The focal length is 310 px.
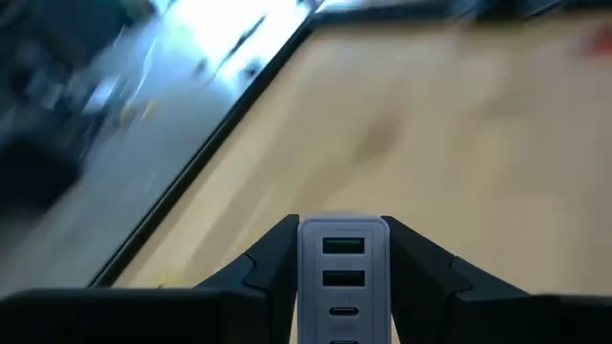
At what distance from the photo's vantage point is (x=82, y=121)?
279.3 cm

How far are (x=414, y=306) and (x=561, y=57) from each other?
47.2 centimetres

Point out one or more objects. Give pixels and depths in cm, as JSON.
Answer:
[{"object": "half-hidden grey charger", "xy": [343, 272], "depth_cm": 9.3}]

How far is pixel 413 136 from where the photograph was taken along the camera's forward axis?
400 mm

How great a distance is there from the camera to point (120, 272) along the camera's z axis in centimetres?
43.3

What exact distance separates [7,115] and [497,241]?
324.9 centimetres

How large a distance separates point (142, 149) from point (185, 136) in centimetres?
38.5

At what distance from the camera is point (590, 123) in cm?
32.5

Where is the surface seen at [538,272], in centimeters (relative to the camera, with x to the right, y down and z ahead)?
(19.6, 8.3, 26.0)

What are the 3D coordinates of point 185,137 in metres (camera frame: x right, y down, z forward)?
(-0.889, -0.278, 2.238)

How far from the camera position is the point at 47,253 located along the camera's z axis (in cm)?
194.0

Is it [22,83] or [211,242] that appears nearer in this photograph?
[211,242]

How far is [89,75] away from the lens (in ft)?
10.50

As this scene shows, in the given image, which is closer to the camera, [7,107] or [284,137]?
[284,137]

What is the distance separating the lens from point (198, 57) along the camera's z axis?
3001 mm

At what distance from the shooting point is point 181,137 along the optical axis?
7.428ft

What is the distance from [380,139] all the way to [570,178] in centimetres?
20.4

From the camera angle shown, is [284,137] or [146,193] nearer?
[284,137]
